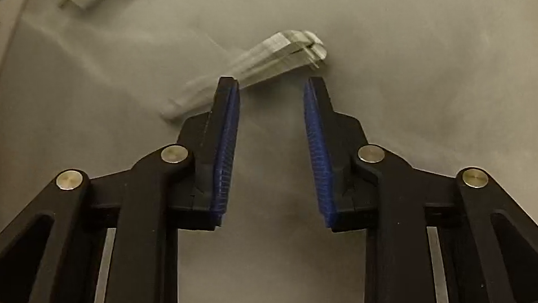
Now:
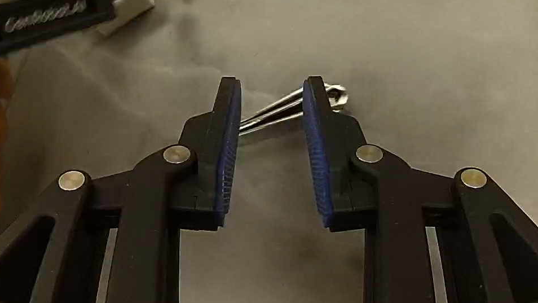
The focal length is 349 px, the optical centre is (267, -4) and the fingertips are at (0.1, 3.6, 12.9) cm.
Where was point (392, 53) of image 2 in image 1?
[372, 3]
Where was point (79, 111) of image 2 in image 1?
[62, 87]
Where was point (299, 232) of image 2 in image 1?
[285, 195]
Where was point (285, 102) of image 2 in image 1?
[266, 60]
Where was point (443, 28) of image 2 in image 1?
out of view
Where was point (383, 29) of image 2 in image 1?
out of view
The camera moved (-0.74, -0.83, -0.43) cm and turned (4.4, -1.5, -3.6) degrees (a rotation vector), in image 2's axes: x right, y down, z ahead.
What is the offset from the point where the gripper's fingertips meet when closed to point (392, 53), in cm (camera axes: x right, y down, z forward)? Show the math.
In image 1: (372, 3)
Lens distortion: too large to triangulate
Depth ≈ 14.6 cm
Right of the camera ≈ 5.5 cm
Down from the camera ≈ 2.5 cm
From the fingertips = (right, down, depth) − fingertips = (5.5, 2.5, 14.6) − (0.1, 3.6, 12.9) = (5.4, -1.1, 1.7) cm
If I closed now, would that point be between the fingertips? no
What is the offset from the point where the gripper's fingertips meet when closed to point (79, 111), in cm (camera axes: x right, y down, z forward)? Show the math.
In image 1: (62, 87)
Lens distortion: too large to triangulate
Depth ≈ 18.6 cm
Right of the camera ≈ -11.7 cm
Down from the camera ≈ 7.1 cm
From the fingertips = (right, down, depth) − fingertips = (-11.7, 7.1, 18.6) − (0.1, 3.6, 12.9) = (-11.8, 3.5, 5.7) cm
If I closed now, would that point be between the fingertips? no
